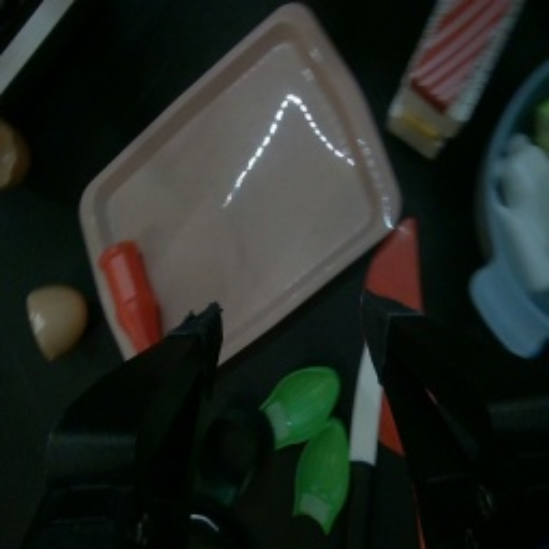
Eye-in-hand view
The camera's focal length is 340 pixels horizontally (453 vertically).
**Question:** Straight-line distance, pixel (350, 43) to pixel (464, 382)? In centimeters, please. Round it.
**Answer:** 23 cm.

**Question:** is pixel (131, 509) behind pixel (258, 468) depth-wise
Reply YES or NO.
**Answer:** NO.

**Question:** In terms of distance to the camera, which is greater: pixel (320, 380) or pixel (99, 361)?
**Answer:** Pixel (99, 361).

**Question:** Tell me the distance from the viewpoint to pixel (350, 43). In centimeters, please. Round it.
**Answer:** 25 cm.

